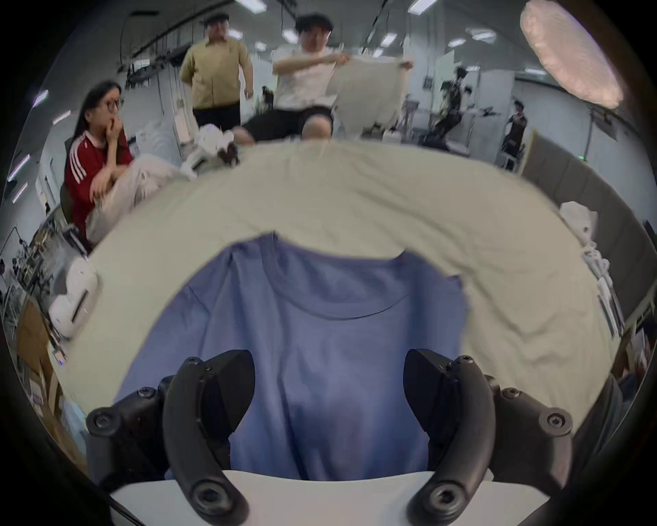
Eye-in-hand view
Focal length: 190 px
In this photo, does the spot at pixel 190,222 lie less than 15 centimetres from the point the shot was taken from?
no

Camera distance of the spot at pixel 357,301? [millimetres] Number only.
206

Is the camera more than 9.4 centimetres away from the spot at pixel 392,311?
yes

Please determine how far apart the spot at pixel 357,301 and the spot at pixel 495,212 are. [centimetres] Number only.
46.3

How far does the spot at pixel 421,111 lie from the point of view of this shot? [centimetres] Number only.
285.5

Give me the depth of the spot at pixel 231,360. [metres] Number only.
0.081

